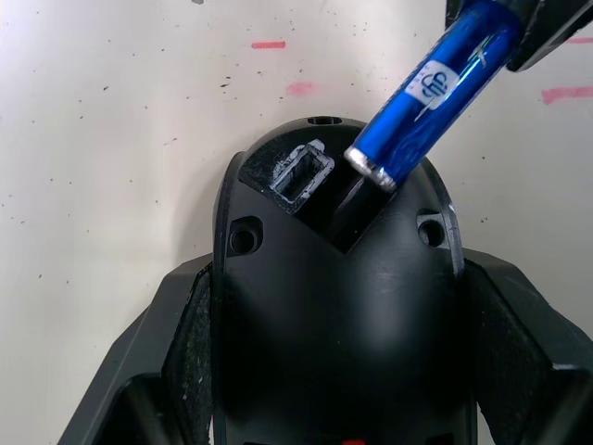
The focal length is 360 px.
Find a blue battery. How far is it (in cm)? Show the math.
Position in the image: (478, 44)
Endpoints: (412, 72), (460, 113)
Span in the image = √((460 − 412)² + (113 − 72)²) = 63 px
Physical span ≈ 1.3 cm
Distance = focal length × physical span ÷ span in the image = 360 × 1.3 ÷ 63 = 7.4 cm
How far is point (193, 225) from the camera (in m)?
0.107
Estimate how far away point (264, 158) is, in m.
0.082
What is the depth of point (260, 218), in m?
0.079
